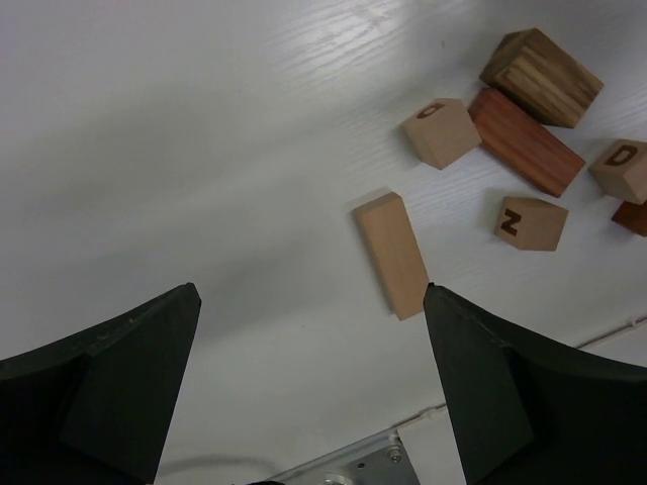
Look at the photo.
Q1. From the wrist camera's view, which side of the smaller cube at column 441, row 131 faces toward the gripper: left or right?
A1. Left.

Q2. Counting objects from the left edge of the photo, would the smaller cube at column 441, row 131 be counted before the tan block at column 619, row 171?
A2. Yes.

Q3. Judged from the camera's view, is the sentence 'the tan block at column 619, row 171 is not on the gripper's right' true or false?
A3. False.

